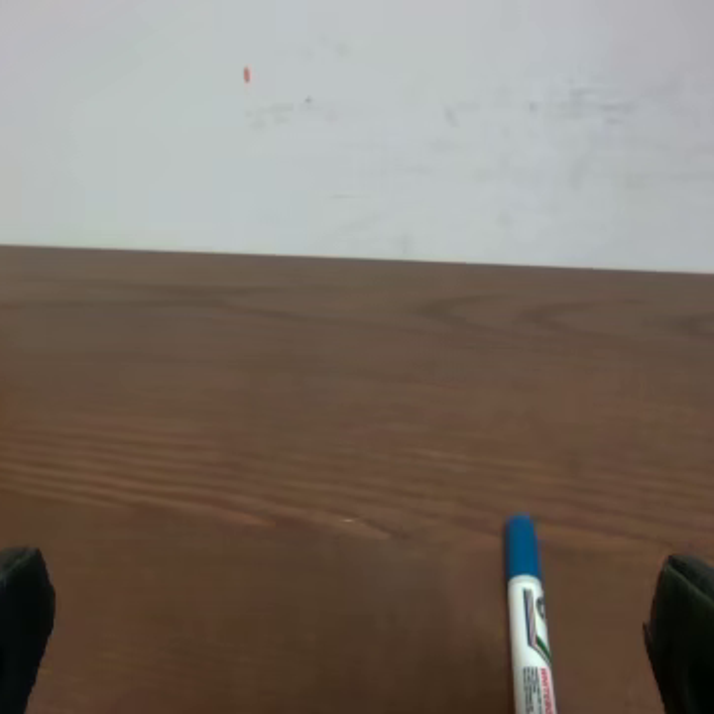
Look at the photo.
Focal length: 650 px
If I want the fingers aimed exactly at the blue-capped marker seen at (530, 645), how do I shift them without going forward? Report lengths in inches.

3 right; 5 down

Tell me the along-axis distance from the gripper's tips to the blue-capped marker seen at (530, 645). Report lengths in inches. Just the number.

4

